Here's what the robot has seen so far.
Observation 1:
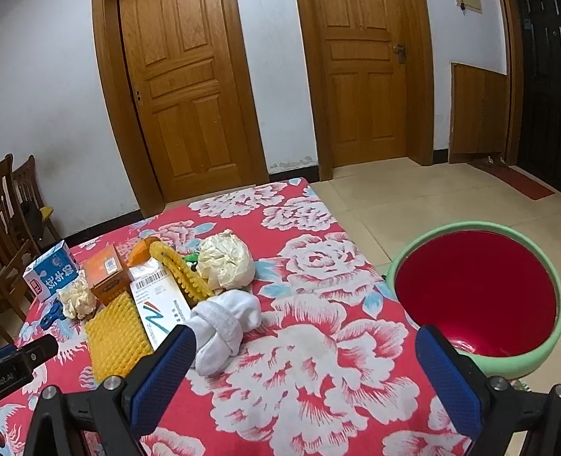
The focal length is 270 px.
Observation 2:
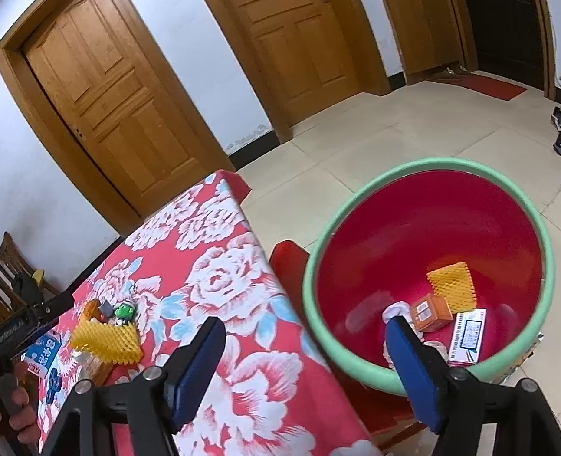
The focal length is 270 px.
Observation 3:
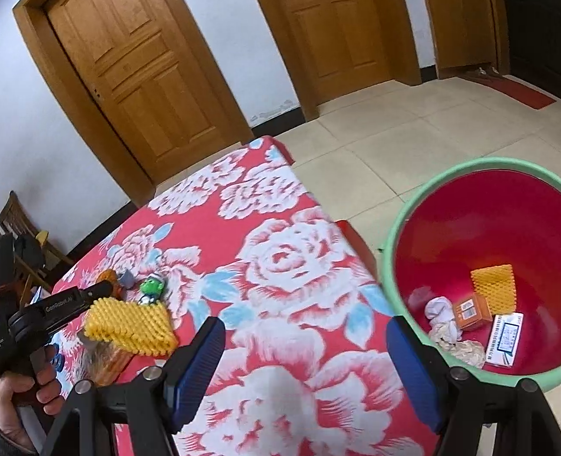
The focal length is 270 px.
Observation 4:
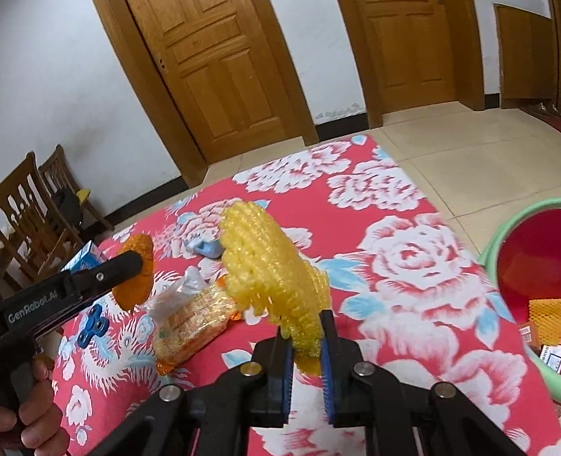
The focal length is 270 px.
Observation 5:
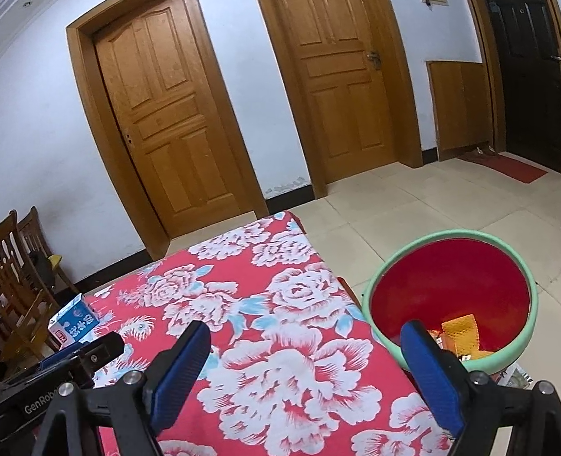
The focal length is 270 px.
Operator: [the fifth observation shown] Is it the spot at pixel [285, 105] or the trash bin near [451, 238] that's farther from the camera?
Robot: The spot at pixel [285, 105].
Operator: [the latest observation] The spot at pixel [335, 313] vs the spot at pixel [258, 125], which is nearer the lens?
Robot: The spot at pixel [335, 313].
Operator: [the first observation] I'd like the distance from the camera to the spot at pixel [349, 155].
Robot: Approximately 2058 millimeters.
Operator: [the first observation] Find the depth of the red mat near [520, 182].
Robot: Approximately 1502 millimeters.
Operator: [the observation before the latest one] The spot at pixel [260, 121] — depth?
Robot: Approximately 1833 millimeters.
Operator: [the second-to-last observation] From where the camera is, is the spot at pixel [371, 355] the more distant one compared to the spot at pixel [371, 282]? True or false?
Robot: False.
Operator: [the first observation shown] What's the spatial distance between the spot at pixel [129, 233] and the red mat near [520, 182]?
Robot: Approximately 2516 millimeters.
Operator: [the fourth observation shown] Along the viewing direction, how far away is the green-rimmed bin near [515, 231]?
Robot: Approximately 218 millimeters.
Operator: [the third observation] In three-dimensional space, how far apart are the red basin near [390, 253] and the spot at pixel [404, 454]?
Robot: Approximately 170 millimeters.
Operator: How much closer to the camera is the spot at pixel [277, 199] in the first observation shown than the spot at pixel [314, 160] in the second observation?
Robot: 1019 millimeters.
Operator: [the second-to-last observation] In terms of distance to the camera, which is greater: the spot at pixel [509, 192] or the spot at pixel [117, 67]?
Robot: The spot at pixel [117, 67].
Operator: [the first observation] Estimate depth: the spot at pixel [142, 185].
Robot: Approximately 1771 millimeters.
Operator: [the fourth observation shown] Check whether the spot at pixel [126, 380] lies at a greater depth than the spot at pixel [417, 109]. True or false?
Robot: False.
